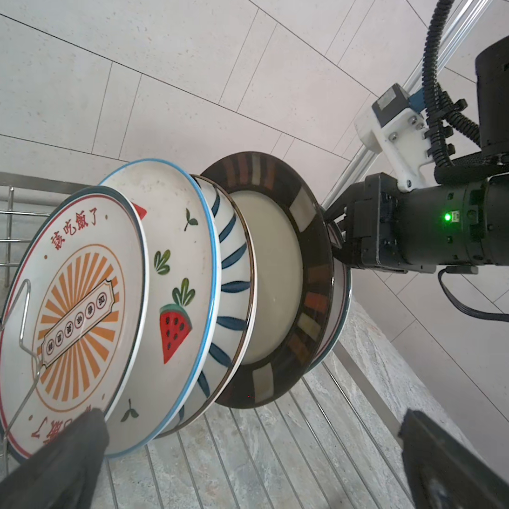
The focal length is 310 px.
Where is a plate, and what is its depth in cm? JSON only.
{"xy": [166, 195], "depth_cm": 24.8}
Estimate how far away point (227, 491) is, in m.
0.288
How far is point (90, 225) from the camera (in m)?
0.251
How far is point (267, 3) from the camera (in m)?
0.428
